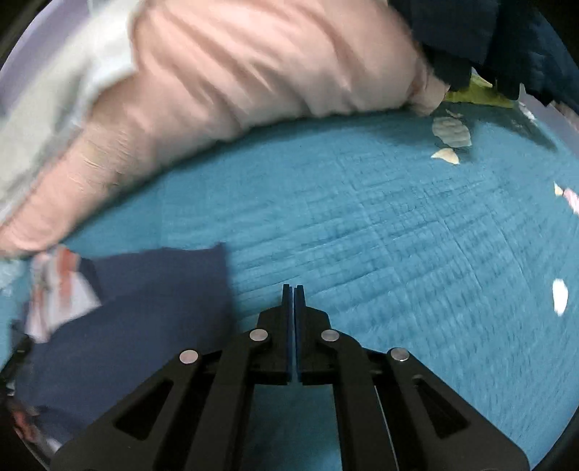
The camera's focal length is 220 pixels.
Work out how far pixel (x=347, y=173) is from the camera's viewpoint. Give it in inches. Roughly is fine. 8 inches
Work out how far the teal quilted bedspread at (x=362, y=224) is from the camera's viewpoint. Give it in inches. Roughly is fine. 7 inches
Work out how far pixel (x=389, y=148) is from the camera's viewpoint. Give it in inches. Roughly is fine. 9 inches
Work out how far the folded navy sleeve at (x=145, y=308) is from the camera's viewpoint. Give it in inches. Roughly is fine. 6 inches
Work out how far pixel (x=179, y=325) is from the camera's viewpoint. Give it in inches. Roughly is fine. 5 inches
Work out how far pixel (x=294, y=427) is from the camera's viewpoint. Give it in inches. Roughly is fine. 4 inches
